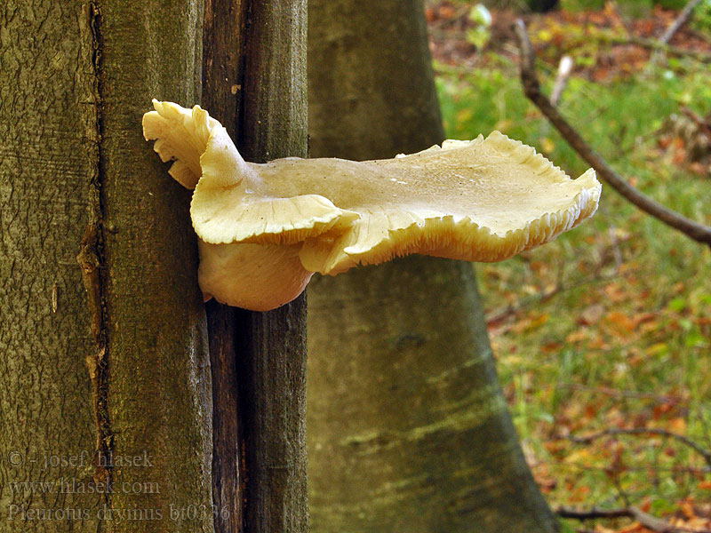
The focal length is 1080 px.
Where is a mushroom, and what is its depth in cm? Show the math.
Pixel: (356, 207)
Edge pixels: (193, 207), (598, 200)
Apparent span = √((598 - 193)² + (207 - 200)²) = 405 px
Physical span ≈ 13.0 cm
Depth = focal length · physical span / apparent span = 1080 · 13.0 / 405 = 34.7 cm
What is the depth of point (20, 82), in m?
0.33
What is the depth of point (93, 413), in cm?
33.9
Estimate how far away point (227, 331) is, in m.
0.37
